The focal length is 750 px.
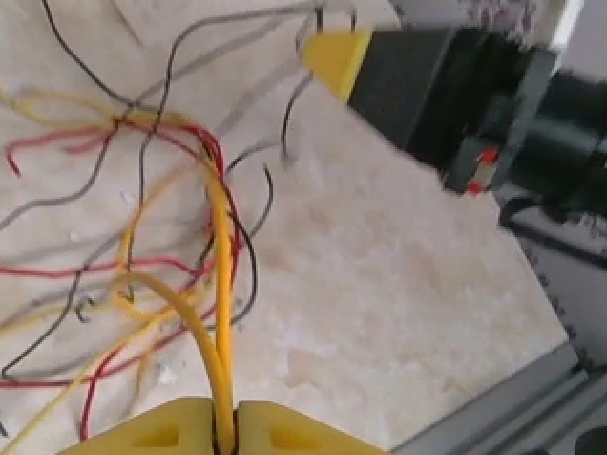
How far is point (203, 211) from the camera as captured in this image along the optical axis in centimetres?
51.9

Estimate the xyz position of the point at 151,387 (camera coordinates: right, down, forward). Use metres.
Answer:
(-0.088, 0.092, 0.435)

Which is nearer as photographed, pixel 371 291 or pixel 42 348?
pixel 42 348

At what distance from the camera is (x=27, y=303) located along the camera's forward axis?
0.404 meters

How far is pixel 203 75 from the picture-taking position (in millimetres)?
578

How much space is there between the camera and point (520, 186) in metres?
0.337

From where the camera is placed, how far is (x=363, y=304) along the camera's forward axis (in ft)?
1.933

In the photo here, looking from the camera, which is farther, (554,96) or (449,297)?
(449,297)

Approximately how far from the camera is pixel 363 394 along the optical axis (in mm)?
548

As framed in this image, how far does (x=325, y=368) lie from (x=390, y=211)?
18.2 cm

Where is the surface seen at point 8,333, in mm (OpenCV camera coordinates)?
(-156, 57, 389)

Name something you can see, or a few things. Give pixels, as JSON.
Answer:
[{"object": "yellow cable", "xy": [222, 333]}]

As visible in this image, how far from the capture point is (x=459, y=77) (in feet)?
1.045

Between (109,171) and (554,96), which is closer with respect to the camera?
(554,96)

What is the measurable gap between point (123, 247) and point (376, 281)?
228 millimetres

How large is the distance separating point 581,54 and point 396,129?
21.45 inches

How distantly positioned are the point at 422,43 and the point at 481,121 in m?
0.043

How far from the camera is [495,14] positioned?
0.845 meters
